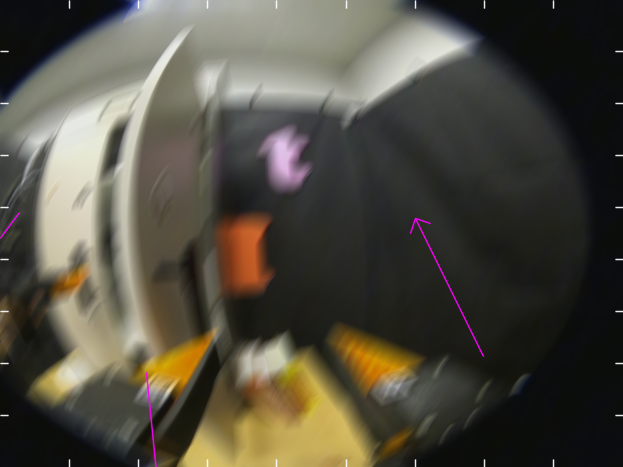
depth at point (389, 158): 41 cm
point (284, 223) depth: 41 cm
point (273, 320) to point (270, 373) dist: 23 cm
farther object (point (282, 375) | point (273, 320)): point (273, 320)
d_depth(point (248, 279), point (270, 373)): 21 cm
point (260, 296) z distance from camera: 38 cm
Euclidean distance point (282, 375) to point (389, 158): 46 cm
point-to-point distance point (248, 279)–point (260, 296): 5 cm
